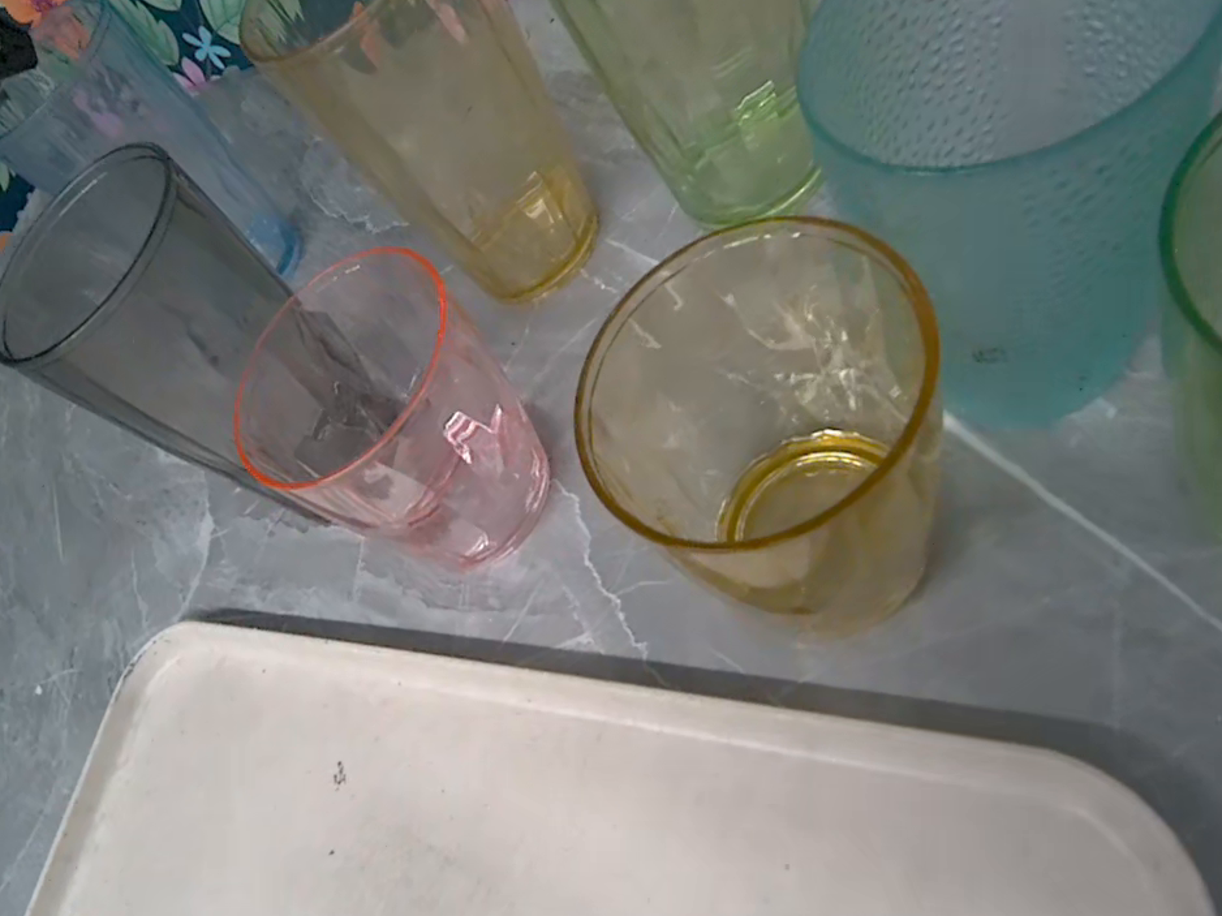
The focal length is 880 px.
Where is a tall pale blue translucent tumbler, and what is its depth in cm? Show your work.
Position in the image: (1015, 188)
Endpoints: (802, 71), (1170, 172)
Apparent size = √((1170 - 802)² + (172 - 71)²) = 382 px
Real size ≈ 7.6 cm
Distance = focal length · real size / apparent size = 880 · 7.6 / 382 = 17.5 cm
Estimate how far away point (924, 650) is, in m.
0.244
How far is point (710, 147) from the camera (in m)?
0.299
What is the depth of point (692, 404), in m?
0.255
